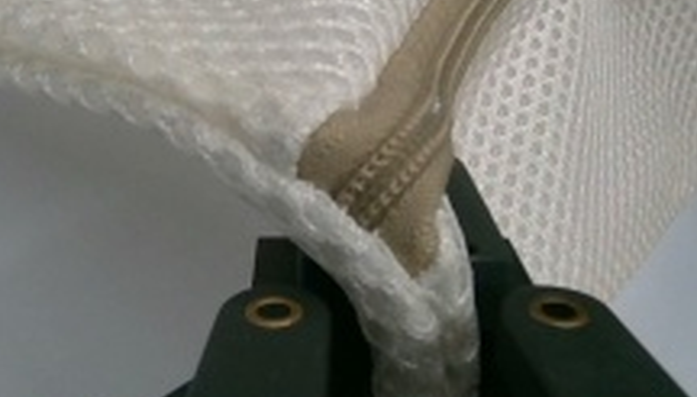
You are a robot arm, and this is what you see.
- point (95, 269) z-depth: 12 cm
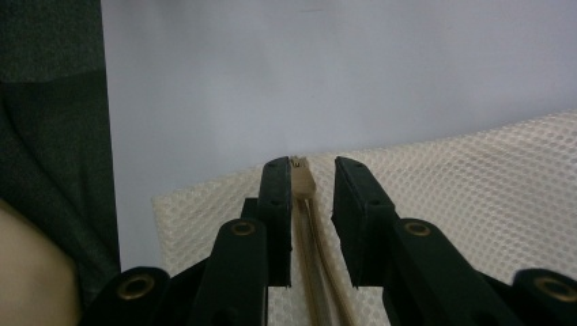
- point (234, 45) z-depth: 17 cm
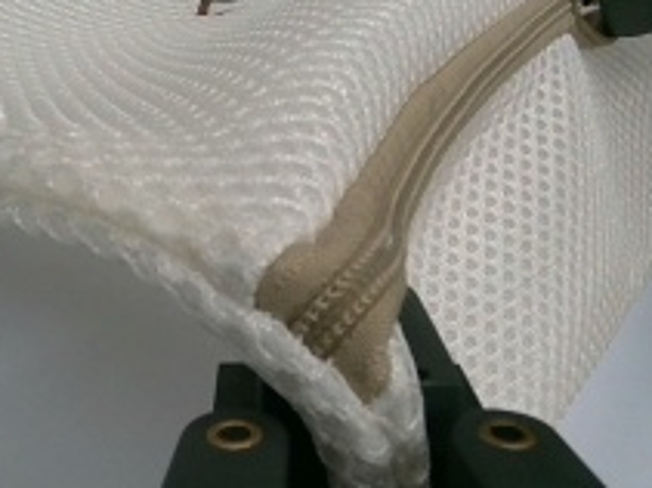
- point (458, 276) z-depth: 13 cm
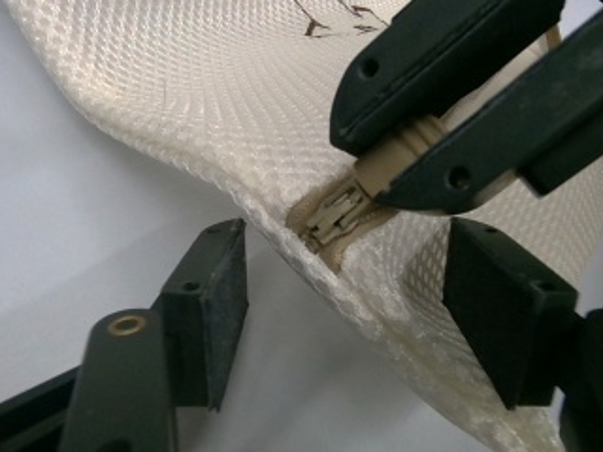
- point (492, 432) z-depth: 8 cm
